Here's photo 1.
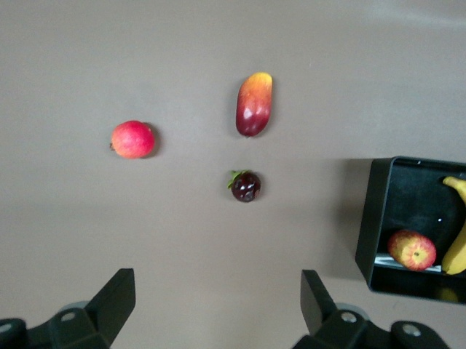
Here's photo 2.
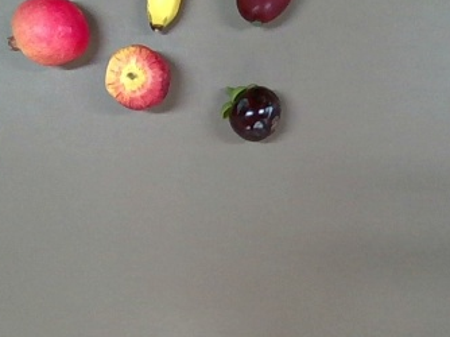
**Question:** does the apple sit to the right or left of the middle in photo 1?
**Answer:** right

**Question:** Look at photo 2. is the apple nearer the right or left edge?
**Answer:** left

